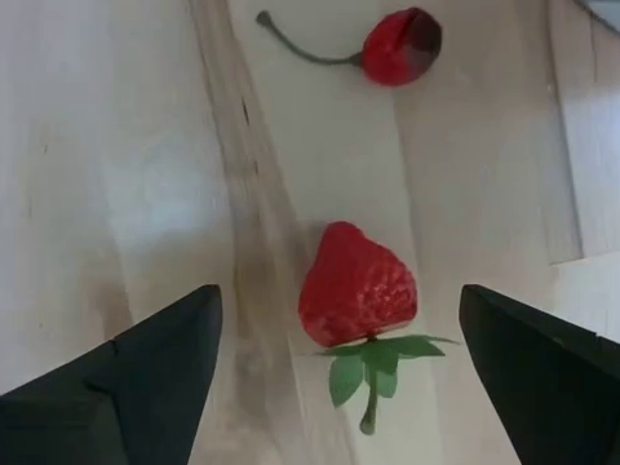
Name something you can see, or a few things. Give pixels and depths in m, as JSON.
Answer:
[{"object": "red strawberry", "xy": [357, 291], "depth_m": 0.102}, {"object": "red cherry", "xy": [399, 47], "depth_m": 0.112}]

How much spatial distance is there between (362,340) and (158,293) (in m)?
0.062

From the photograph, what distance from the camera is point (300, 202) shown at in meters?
0.128

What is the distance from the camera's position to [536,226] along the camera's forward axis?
0.448ft

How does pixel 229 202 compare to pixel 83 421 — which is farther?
pixel 229 202

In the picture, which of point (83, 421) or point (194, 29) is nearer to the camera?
point (83, 421)

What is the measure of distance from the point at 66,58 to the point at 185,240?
61 millimetres

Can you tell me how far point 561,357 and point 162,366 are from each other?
0.223ft

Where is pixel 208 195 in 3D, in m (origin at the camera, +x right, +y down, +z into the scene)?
(-0.030, -0.011, 0.125)

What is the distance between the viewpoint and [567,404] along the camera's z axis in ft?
0.232

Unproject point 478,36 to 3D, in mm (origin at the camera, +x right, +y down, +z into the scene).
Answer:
(53, -61, 130)

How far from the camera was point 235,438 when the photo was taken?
0.131m

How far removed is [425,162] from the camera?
131 mm

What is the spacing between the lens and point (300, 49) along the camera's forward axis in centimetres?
12.5

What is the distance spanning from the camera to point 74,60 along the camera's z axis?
11.9 cm

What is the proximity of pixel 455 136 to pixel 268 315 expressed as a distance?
8.1 cm

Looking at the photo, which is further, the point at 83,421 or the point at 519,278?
the point at 519,278

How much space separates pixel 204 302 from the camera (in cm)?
9.2
